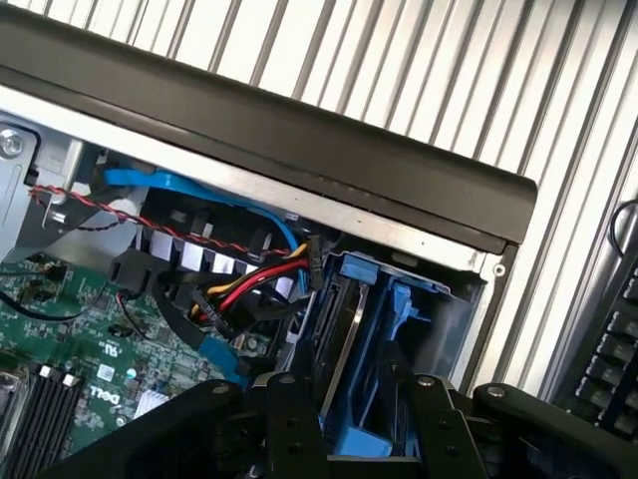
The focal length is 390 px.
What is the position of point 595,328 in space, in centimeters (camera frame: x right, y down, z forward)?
(22.7, 7.0, 31.8)

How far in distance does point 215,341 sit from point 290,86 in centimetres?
26.8

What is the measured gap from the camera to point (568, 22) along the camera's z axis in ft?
1.107

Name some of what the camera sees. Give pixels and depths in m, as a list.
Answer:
- disk [337,334]: 0.186 m
- keyboard [610,359]: 0.298 m

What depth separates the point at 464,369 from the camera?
0.545ft

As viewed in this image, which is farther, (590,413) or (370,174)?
(590,413)

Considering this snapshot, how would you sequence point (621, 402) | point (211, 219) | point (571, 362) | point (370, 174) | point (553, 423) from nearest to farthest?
point (553, 423) → point (370, 174) → point (211, 219) → point (621, 402) → point (571, 362)

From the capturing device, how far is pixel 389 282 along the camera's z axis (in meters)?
0.209

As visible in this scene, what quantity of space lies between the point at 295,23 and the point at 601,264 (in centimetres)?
34.0

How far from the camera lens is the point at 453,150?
33.9 centimetres

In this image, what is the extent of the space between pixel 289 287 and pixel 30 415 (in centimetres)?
27.1

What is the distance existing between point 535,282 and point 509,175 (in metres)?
0.207

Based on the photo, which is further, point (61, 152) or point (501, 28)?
point (501, 28)

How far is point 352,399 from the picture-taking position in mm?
216

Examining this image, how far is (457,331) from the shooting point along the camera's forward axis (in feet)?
0.627

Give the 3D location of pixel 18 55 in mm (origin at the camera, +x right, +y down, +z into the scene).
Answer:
(-136, -85, 175)

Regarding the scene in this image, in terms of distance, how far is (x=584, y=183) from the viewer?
0.335 meters

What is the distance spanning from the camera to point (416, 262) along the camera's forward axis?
0.173 metres
